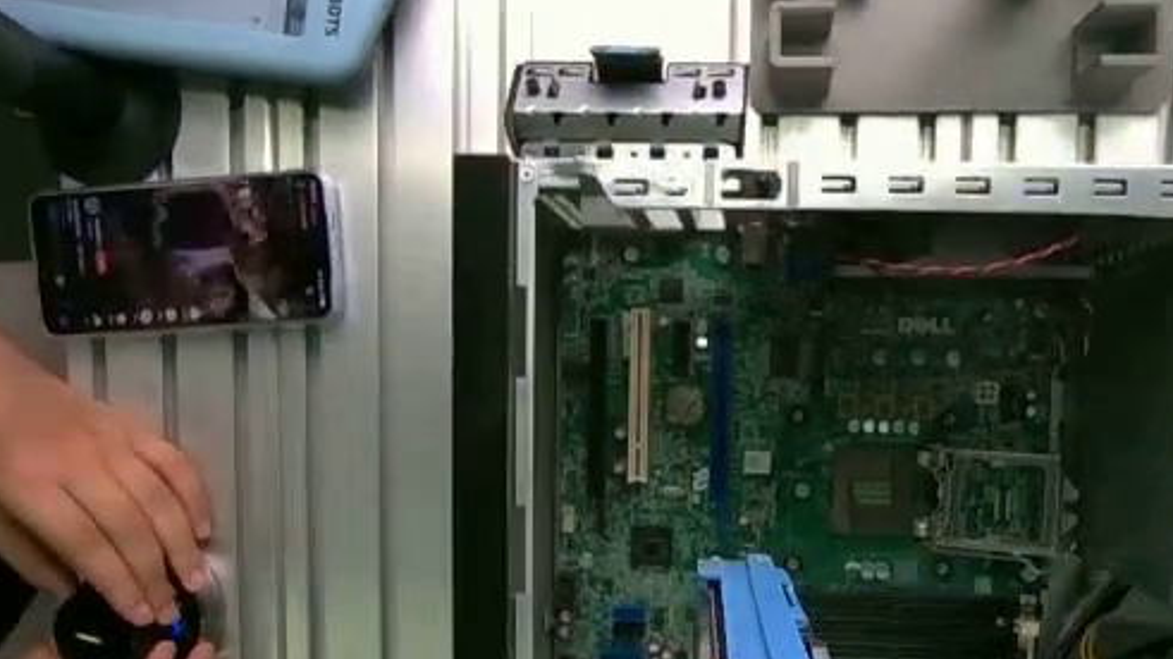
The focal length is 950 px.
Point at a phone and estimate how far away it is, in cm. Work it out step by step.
Location: (185, 249)
Endpoints: (178, 181), (189, 328)
Span in the image = sqrt((189 - 178)**2 + (328 - 181)**2) = 147 px
Actual span ~ 7.6 cm
Distance from the camera = focal length * actual span / span in the image = 950 * 7.6 / 147 = 49.1 cm
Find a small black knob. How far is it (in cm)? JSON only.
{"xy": [111, 631], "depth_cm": 46.7}
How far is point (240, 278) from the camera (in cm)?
48.7
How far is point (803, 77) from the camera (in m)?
0.446
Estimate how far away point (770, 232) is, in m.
0.448
